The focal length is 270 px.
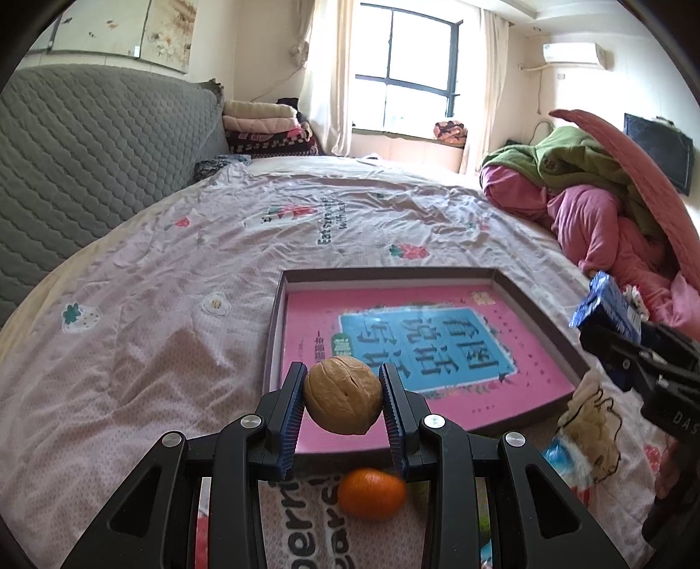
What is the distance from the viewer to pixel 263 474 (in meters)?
0.061

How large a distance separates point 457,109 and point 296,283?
12.205 feet

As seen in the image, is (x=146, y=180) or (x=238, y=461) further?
(x=146, y=180)

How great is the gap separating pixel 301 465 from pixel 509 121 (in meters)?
3.595

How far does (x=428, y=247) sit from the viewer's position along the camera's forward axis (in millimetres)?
474

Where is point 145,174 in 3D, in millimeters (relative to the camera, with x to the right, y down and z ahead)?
(-684, -427, 658)

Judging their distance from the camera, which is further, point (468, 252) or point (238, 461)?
point (468, 252)

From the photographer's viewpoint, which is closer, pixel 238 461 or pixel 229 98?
pixel 238 461

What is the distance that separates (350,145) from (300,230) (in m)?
2.469

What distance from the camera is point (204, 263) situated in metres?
0.354

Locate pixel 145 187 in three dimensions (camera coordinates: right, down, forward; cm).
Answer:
(-67.8, -38.2, 67.1)

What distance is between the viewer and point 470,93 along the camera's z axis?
220.8cm

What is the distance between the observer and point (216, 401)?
7.73 inches

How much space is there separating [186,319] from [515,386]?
0.337m

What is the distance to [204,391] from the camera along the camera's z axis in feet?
0.665

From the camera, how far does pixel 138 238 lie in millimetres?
418

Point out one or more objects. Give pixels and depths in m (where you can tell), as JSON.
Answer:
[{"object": "walnut", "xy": [342, 394], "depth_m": 0.095}, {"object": "wide bed", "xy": [175, 285], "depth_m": 0.304}, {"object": "pink book", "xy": [438, 350], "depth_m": 0.255}, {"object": "shallow dark-walled box tray", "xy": [280, 333]}]

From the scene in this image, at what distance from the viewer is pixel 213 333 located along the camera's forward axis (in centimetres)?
24.8
